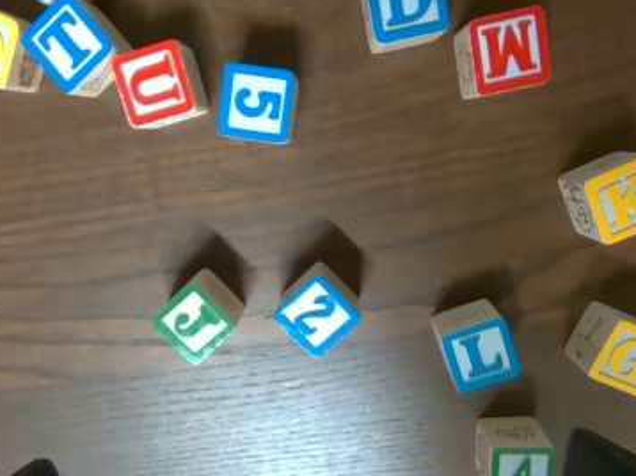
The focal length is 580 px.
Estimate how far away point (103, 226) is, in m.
0.291
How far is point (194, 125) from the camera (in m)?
0.276
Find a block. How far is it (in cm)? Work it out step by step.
Location: (471, 331)
Edge pixels: (462, 305), (491, 385)
Apparent span = √((491 - 462)² + (385 - 305)²) = 85 px
Physical span ≈ 4.0 cm
Depth = focal length × physical span / apparent span = 580 × 4.0 / 85 = 27.3 cm
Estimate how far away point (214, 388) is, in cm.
31.1
